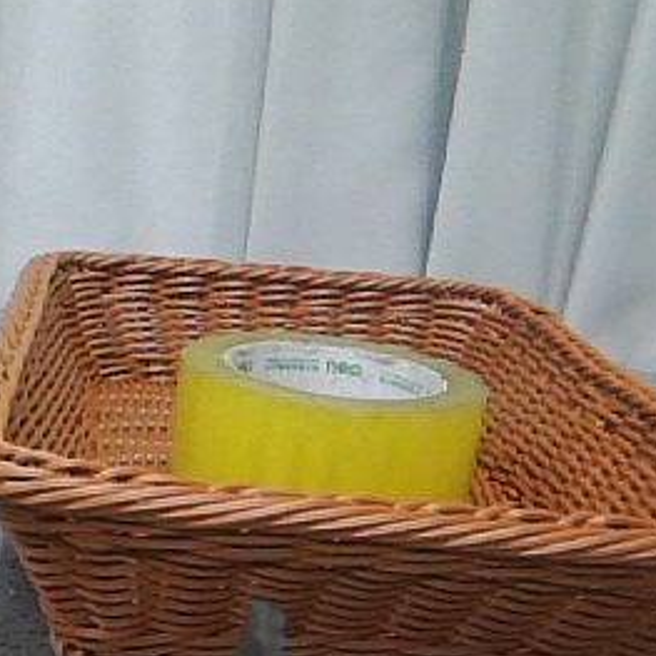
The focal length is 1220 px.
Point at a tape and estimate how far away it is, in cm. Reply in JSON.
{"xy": [278, 407], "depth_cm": 39.6}
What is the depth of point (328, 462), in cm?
39.6
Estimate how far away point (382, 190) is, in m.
0.760
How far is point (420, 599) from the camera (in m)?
0.320
